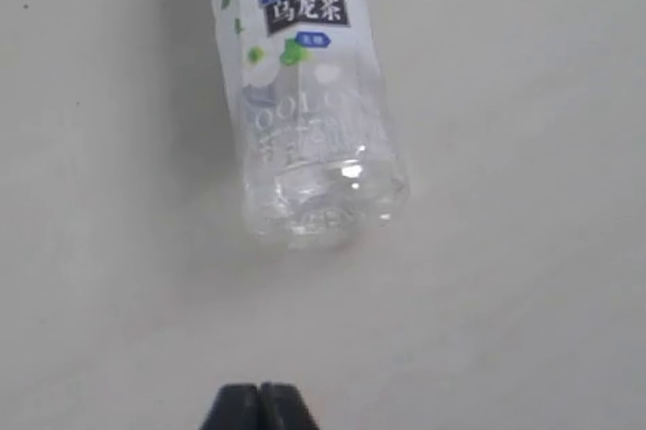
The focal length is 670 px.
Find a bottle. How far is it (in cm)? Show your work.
Pixel: (302, 93)
Endpoints: (230, 109), (383, 84)
Span in pixels = √((383 - 230)² + (109 - 84)²) = 155 px
Actual span ≈ 6.0 cm
Depth = focal length · actual span / span in pixels = 670 · 6.0 / 155 = 25.9 cm
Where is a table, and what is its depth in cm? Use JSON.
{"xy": [2, 299], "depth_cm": 34.4}
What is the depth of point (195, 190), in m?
0.319
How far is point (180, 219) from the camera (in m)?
0.319
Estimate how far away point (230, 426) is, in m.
0.098
